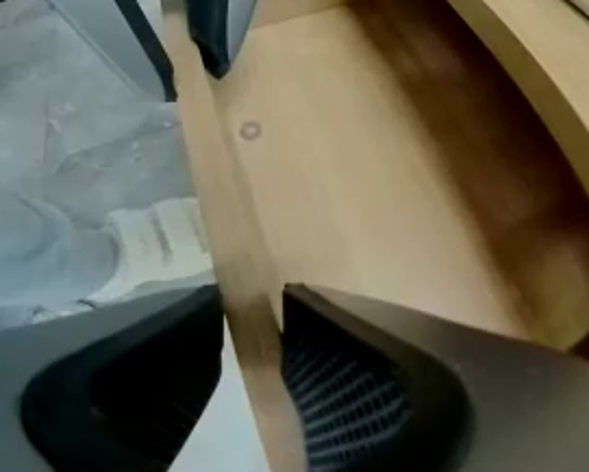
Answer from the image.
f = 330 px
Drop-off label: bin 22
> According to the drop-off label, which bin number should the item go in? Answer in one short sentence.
The item should go in bin 22.
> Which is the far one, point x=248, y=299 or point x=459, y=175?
Point x=459, y=175
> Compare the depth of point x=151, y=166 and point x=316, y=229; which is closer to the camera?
Point x=316, y=229
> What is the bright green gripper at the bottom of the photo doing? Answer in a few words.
The gripper is black and grey, not green; it's straddling a wooden edge.
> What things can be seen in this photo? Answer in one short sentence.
An open wooden drawer with a small round grey mark or disk in it, gripper fingers, and part of a shoe on a grey floor are in view.
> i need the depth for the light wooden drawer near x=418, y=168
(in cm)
Around 18.4cm
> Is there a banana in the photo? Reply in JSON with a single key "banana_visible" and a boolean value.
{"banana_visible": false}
